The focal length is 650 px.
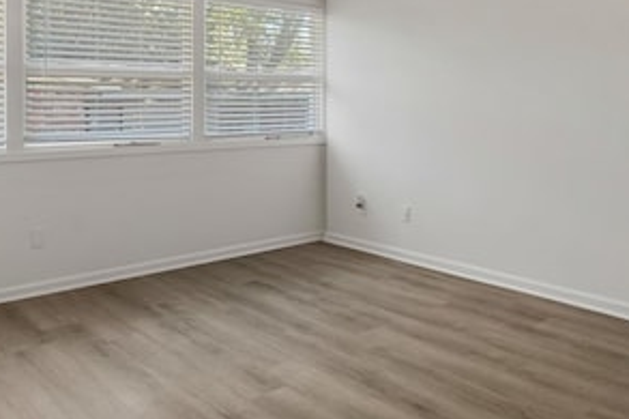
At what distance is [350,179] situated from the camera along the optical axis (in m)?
5.49

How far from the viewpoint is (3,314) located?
4.10 m

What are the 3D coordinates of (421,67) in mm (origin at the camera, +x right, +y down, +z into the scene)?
(814, -1070, 4721)

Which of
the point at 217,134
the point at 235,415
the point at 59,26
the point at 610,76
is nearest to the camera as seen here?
the point at 235,415

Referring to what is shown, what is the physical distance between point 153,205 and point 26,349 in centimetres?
153

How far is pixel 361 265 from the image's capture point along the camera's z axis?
16.3ft

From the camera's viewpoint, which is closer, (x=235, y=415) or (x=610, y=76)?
(x=235, y=415)

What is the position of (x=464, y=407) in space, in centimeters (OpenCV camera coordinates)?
(63, 80, 276)

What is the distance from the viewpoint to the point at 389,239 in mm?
5193

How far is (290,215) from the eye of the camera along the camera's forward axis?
18.4 ft

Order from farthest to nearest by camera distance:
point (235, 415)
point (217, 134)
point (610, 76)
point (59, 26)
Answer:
point (217, 134), point (59, 26), point (610, 76), point (235, 415)

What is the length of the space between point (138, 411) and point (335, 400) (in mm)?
801

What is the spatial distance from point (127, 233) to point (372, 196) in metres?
1.86

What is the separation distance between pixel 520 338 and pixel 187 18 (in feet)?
10.7

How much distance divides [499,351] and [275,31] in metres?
3.24

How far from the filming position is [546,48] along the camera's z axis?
3.87 m

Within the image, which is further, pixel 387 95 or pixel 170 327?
pixel 387 95

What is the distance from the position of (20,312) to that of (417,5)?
10.8 ft

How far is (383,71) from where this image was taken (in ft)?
16.6

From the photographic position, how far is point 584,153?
3.75 meters

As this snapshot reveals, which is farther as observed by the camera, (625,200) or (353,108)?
(353,108)

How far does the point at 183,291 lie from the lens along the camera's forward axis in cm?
446

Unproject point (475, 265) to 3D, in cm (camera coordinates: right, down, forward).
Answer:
(114, 38, 453)
